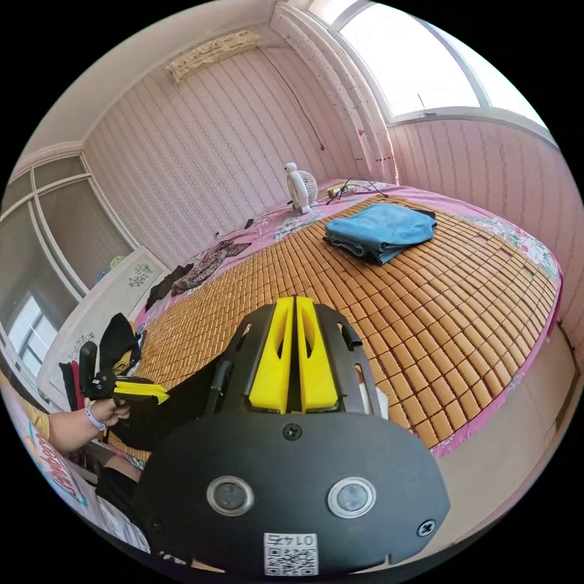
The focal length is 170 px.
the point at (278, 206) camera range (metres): 1.28
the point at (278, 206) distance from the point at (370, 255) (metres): 1.16
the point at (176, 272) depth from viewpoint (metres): 1.26
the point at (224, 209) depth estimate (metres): 1.44
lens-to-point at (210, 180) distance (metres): 1.25
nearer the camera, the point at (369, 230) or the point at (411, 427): point at (411, 427)
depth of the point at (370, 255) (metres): 0.36
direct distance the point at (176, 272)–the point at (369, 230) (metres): 1.48
